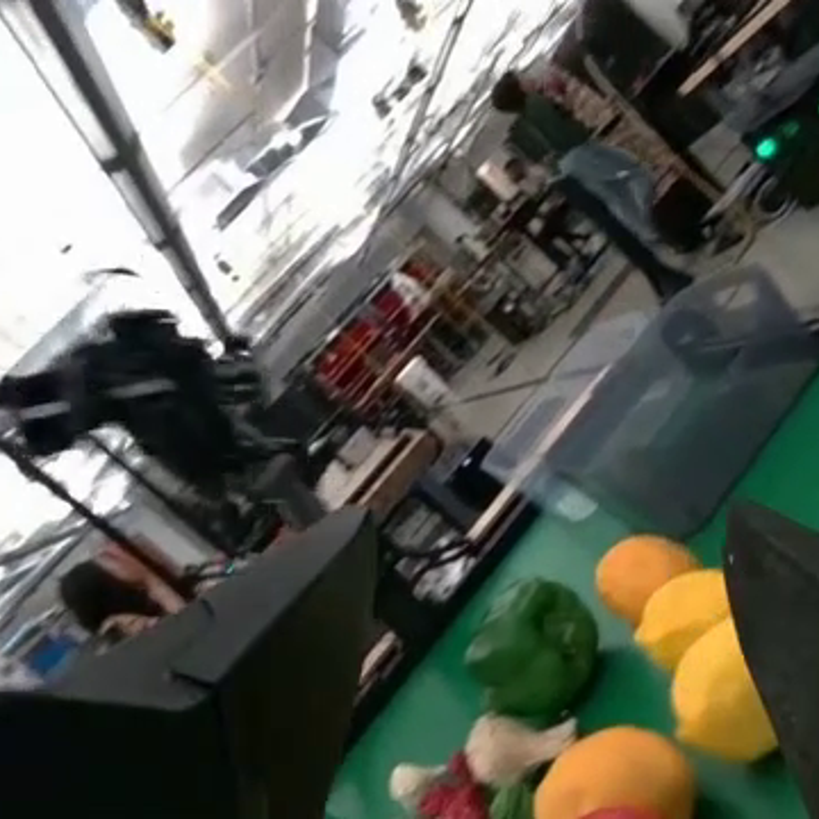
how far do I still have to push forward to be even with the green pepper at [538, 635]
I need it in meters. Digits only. 0.291
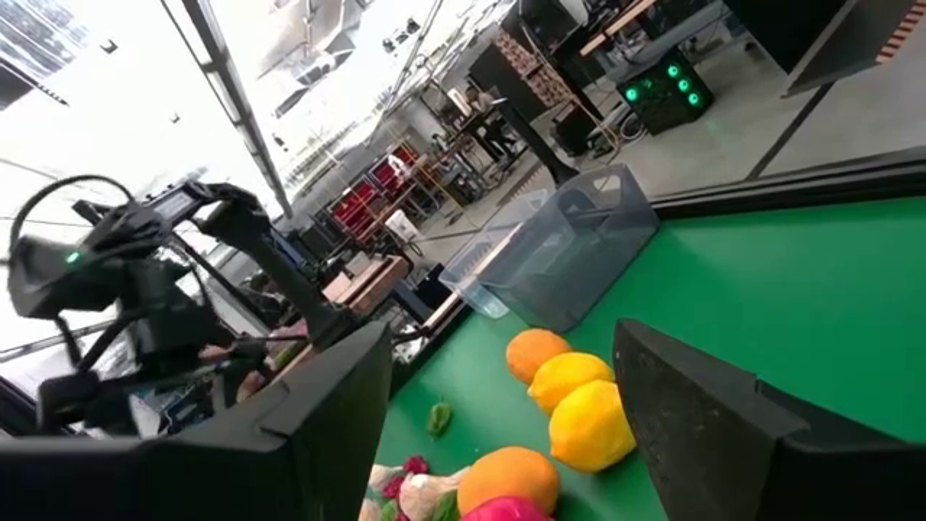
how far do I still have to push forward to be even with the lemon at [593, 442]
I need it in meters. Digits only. 0.151
